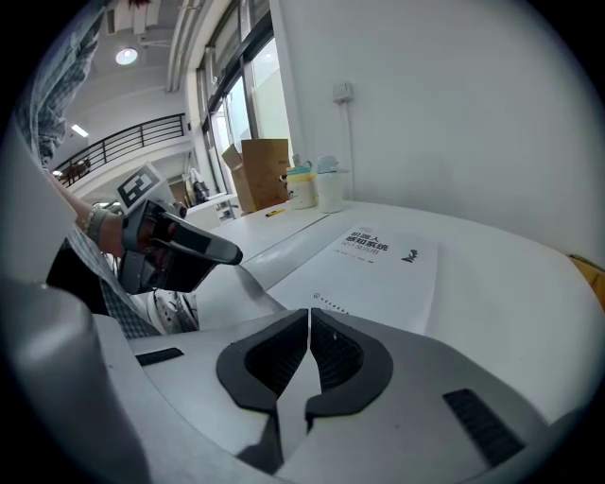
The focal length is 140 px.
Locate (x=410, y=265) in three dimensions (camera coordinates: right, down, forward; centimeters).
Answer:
(15.4, 3.8, 18.4)

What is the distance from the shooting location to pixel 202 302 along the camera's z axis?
0.18 metres

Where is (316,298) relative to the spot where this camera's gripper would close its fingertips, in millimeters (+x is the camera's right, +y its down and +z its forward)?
(18, 16, 56)

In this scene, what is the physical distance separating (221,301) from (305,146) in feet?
2.77

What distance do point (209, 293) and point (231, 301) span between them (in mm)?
54

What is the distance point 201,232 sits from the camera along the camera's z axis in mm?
142

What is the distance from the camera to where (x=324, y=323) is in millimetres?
84

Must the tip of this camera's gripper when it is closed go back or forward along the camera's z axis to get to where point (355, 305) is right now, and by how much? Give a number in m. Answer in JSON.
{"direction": "forward", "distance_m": 0.038}

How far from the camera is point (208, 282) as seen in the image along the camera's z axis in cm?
23.0

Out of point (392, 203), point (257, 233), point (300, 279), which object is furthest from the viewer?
point (392, 203)

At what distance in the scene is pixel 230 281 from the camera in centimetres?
22.7

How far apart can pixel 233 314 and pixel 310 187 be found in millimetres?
506

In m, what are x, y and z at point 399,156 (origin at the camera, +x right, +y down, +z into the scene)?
(0.361, -0.327, 0.456)

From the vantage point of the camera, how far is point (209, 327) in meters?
0.14

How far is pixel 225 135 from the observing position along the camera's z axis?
85.73 inches

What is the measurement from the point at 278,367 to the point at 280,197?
0.97m

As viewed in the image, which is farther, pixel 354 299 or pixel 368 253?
pixel 368 253

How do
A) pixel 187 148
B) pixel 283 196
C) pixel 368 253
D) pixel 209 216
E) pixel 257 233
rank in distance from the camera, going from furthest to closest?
pixel 187 148
pixel 209 216
pixel 283 196
pixel 257 233
pixel 368 253

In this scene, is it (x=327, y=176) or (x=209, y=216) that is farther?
(x=209, y=216)

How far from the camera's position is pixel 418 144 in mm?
385

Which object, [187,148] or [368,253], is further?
[187,148]

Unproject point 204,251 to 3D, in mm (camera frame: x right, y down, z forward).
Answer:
(-115, 14, 141)

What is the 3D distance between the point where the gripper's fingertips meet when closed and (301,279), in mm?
91

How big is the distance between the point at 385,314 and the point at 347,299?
0.04 meters

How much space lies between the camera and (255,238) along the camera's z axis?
1.246ft

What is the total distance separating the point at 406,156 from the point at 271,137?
1.45m

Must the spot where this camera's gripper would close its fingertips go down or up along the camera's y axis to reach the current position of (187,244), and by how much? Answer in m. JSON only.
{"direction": "up", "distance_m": 0.048}
